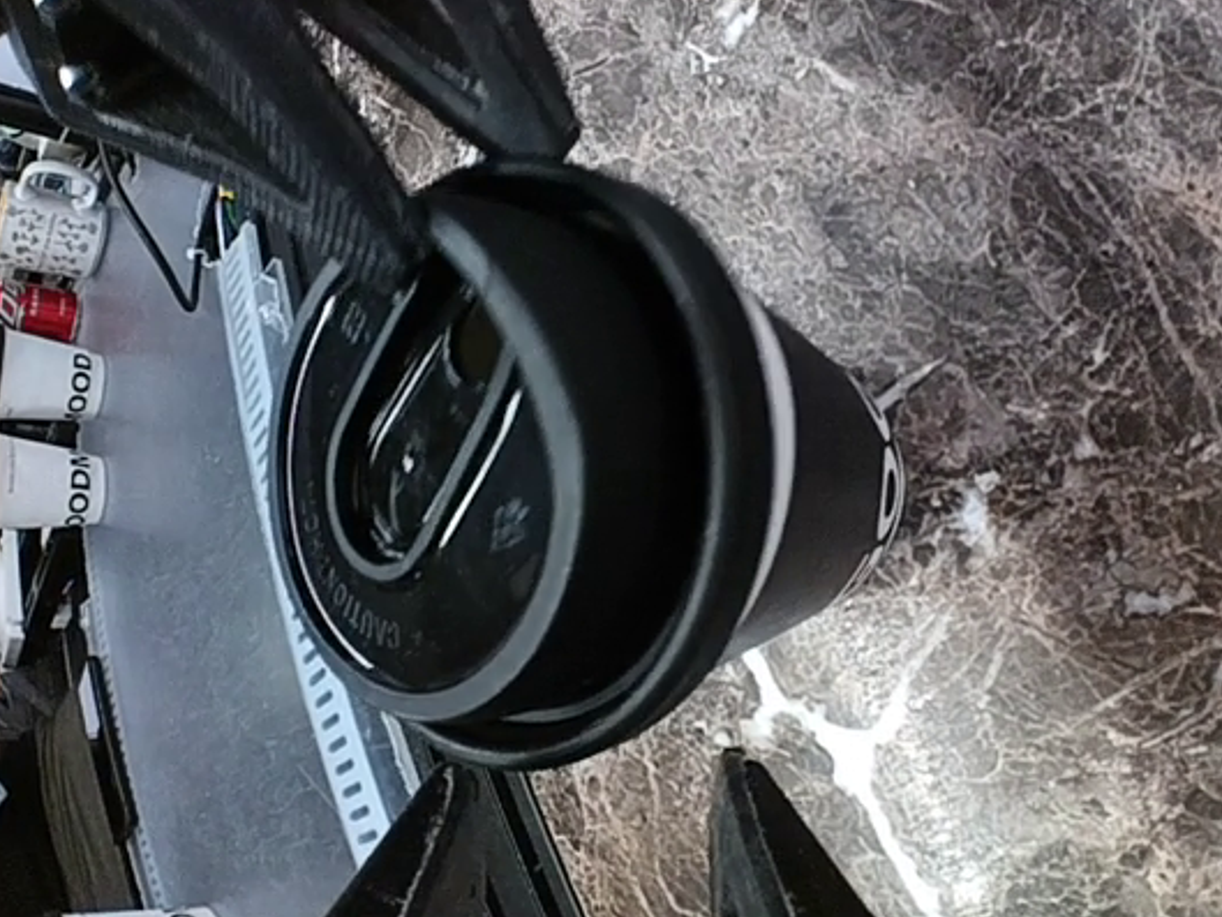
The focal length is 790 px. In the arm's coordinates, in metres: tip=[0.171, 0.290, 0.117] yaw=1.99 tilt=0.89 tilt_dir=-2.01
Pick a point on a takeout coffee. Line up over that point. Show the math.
Takeout coffee: at (574, 465)
Where the gripper would land: (882, 673)
Offset right in the picture ≈ 0.013 m (measured parallel to the ground, though from here the point appears left of the landing spot)
Offset up in the picture ≈ 0.041 m
Picture right, in the arm's axes = (cos(yaw), sin(yaw)) = (cos(1.99), sin(1.99)) = (-0.407, 0.913)
Picture up, in the arm's axes = (-sin(yaw), cos(yaw)) = (-0.913, -0.407)
Move = offset right * picture right + offset up * picture up = 0.013 * (-0.407, 0.913) + 0.041 * (-0.913, -0.407) = (-0.043, -0.005) m
Goal = tip + move = (0.171, 0.290) + (-0.043, -0.005) = (0.128, 0.285) m
Distance to move = sqrt((-0.043)^2 + (-0.005)^2) = 0.043 m
Already lined up (within 0.02 m)? 0.043 >= 0.02, so no
